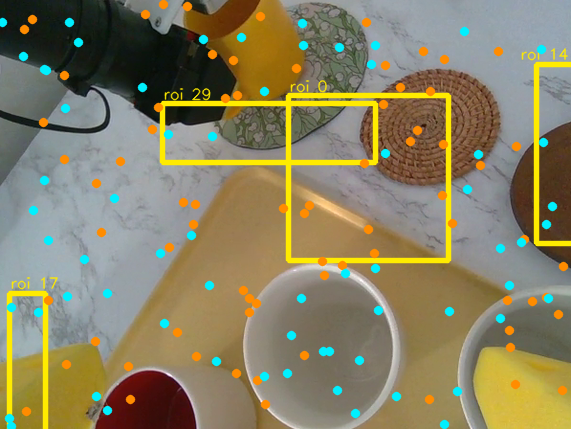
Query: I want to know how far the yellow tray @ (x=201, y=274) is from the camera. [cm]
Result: Roughly 34.6cm.
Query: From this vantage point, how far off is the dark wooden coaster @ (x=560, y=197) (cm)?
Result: Maybe 25.0cm.
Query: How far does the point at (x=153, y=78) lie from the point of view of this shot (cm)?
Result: I'd estimate 26.7cm.
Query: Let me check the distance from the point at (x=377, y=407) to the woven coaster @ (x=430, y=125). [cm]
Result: Around 22.7cm, point to point.
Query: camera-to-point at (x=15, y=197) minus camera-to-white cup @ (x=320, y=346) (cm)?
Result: Estimated 24.0cm.
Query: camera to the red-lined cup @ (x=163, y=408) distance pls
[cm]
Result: Roughly 29.3cm.
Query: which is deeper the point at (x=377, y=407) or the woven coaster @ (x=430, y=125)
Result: Looks like the woven coaster @ (x=430, y=125).
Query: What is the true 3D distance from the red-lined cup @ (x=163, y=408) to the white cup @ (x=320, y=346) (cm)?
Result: Around 13.8cm, point to point.
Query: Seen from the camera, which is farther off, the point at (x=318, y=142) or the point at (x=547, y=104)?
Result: The point at (x=318, y=142) is deeper.
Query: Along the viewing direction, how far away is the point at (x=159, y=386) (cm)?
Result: The point at (x=159, y=386) sits about 27.5cm away.
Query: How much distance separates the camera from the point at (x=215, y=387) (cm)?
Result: It's about 25.4cm away.
